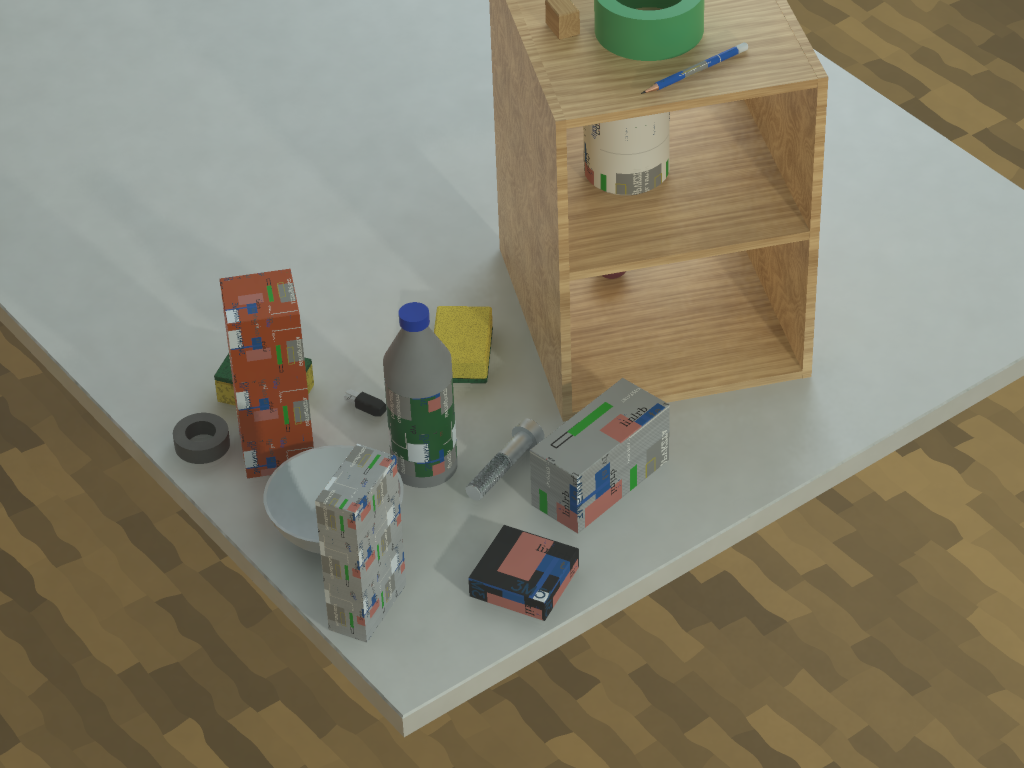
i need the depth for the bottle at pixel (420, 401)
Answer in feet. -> Measured from the camera, the bottle at pixel (420, 401) is 9.0 ft away.
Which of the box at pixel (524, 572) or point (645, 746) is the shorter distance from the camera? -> Between the box at pixel (524, 572) and point (645, 746), the lens is nearest to the box at pixel (524, 572).
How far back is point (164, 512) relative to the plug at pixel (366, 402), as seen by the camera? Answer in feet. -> Relative to the camera, point (164, 512) is deeper than the plug at pixel (366, 402) by 3.5 ft.
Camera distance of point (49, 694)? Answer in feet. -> Point (49, 694) has a depth from the camera of 12.2 ft.
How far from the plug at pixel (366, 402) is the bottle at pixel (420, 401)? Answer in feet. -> The segment joining the bottle at pixel (420, 401) and the plug at pixel (366, 402) has a length of 0.6 ft.
